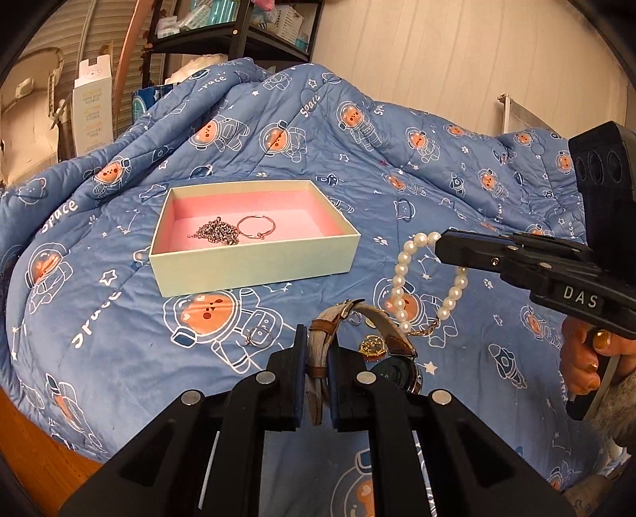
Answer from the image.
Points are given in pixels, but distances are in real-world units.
The spot at column 399, row 286 lies at a distance from the spot at column 133, row 272 of about 256 millimetres.
The spot at column 165, row 109 is at a depth of 385 millimetres.
From the lens, the spot at column 143, row 102 is about 413 millimetres away.
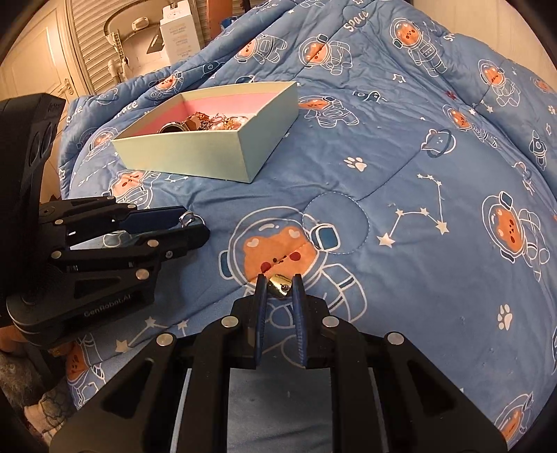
The spot at column 367, row 52 lies at a distance from the spot at column 401, row 248 of about 393 millimetres.
The spot at column 207, row 153 is at a depth of 164 millimetres.
From the lens, the spot at column 401, row 248 is about 130 millimetres away.
